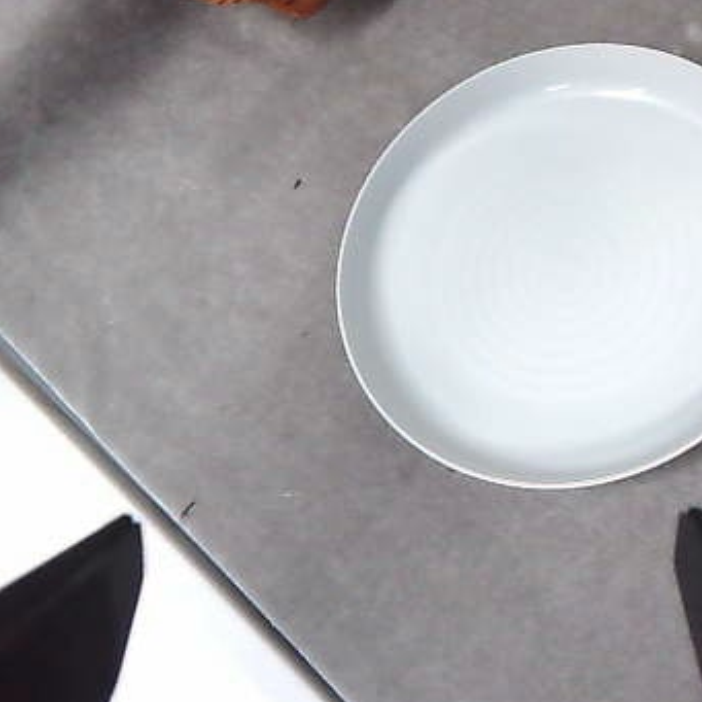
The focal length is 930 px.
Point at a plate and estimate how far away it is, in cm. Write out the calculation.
Pixel: (573, 258)
Endpoints: (574, 46), (574, 486)
Span in pixels = 486 - 46 = 440 px
Real span ~ 18.2 cm
Depth = focal length * real span / span in pixels = 930 * 18.2 / 440 = 38.5 cm
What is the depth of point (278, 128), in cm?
45.8
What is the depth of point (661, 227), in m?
0.365
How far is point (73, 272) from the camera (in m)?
0.476
